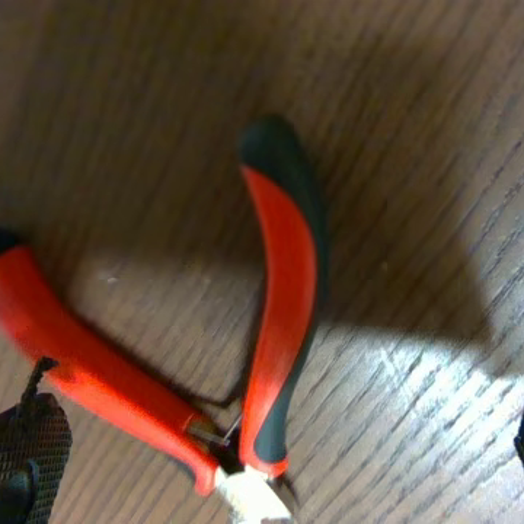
Input: What planar nudge makes the fingers point straight at the red pliers, in m? Reply in plain English.
Output: Roughly 0.046m left and 0.000m up.
Input: How far is the red pliers in front of your fingers, counting only the direction they point, in m? Reply in plain English.
Output: Approximately 0.017m.
